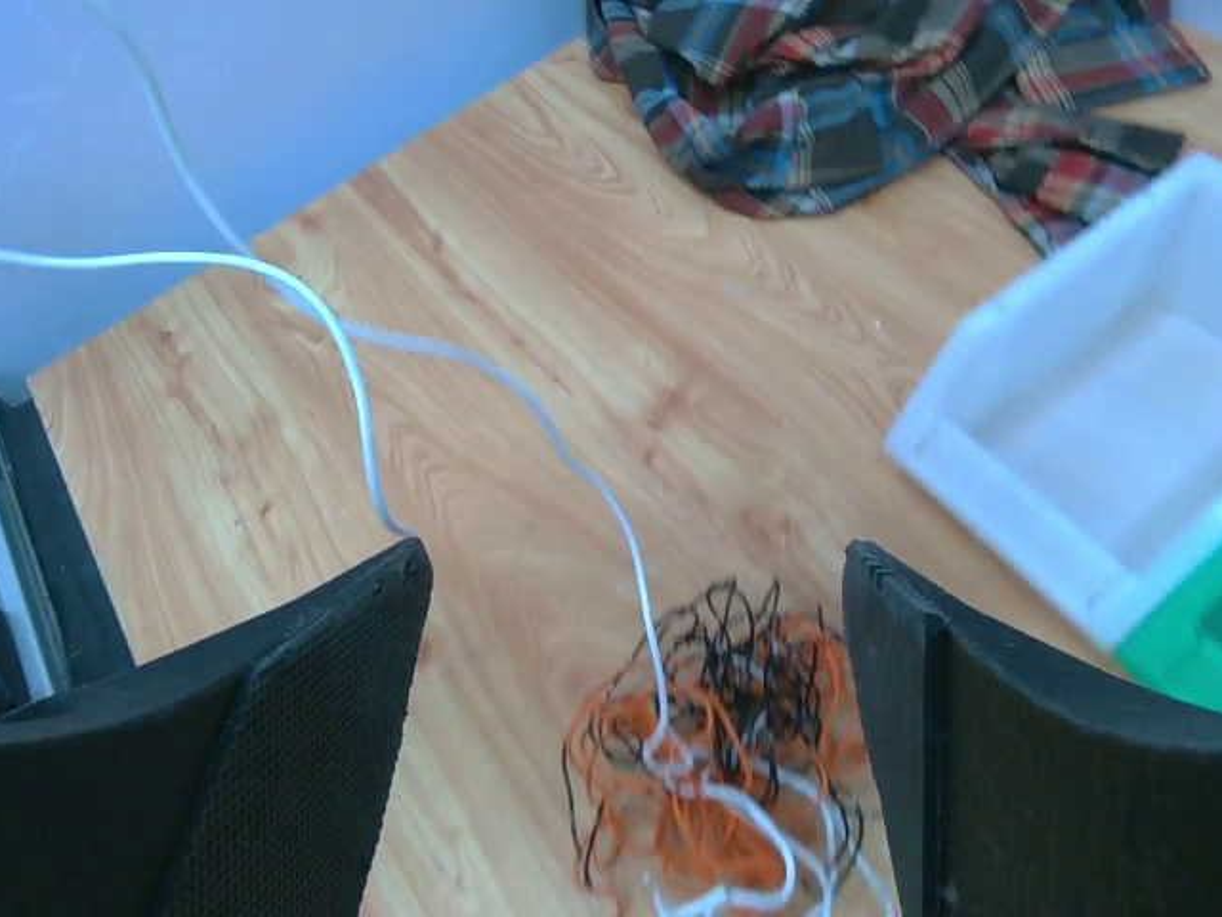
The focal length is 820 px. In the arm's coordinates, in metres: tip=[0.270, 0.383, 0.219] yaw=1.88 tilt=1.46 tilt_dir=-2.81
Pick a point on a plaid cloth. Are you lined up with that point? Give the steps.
Plaid cloth: pixel (804, 96)
Spot straight below the gripper: (731, 780)
Gap right in the image ≈ 0.058 m
Gap up in the image ≈ 0.379 m
Image right, in the arm's axes = (cos(yaw), sin(yaw)) = (cos(1.88), sin(1.88)) = (-0.304, 0.953)
Image up, in the arm's axes = (-sin(yaw), cos(yaw)) = (-0.953, -0.304)
Move = gap right × image right + gap up × image up = 0.058 × (-0.304, 0.953) + 0.379 × (-0.953, -0.304) = (-0.379, -0.060) m
Goal = tip + move = (0.270, 0.383) + (-0.379, -0.060) = (-0.109, 0.323) m
Length of the move = √((-0.379)² + (-0.060)²) = 0.384 m
Lined up (within 0.02 m)? 0.384 ≥ 0.02, so no
